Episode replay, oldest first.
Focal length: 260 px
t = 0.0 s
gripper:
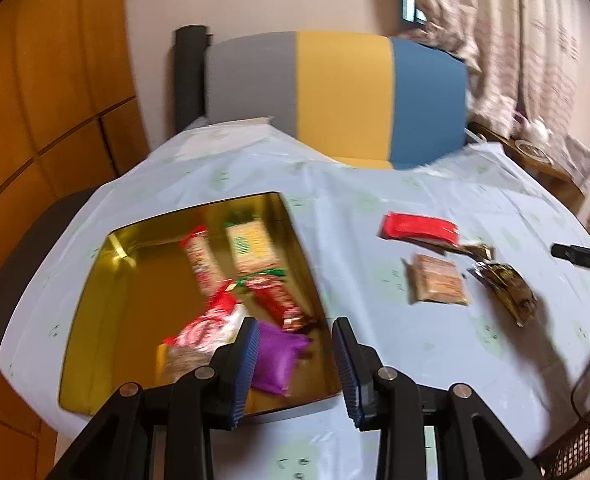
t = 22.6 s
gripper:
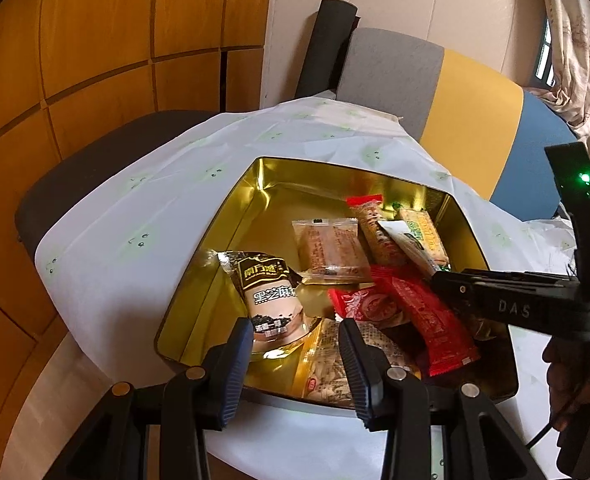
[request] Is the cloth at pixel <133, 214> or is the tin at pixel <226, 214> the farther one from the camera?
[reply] cloth
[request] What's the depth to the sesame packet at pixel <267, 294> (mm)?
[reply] 191
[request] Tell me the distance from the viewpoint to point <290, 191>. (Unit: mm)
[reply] 353
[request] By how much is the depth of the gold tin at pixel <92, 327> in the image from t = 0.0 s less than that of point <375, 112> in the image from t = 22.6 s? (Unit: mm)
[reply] 589
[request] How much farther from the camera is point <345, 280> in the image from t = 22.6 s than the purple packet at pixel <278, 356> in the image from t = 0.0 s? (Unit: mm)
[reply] 31
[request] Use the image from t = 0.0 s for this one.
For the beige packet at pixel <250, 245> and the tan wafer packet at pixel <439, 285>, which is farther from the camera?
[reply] beige packet
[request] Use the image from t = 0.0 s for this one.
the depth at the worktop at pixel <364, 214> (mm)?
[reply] 394
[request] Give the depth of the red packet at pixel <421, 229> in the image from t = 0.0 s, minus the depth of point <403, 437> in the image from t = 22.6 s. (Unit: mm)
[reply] 293
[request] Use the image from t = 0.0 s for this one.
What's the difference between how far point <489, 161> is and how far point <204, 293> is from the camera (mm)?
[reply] 464
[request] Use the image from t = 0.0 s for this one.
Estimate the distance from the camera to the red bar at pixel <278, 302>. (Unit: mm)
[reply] 254
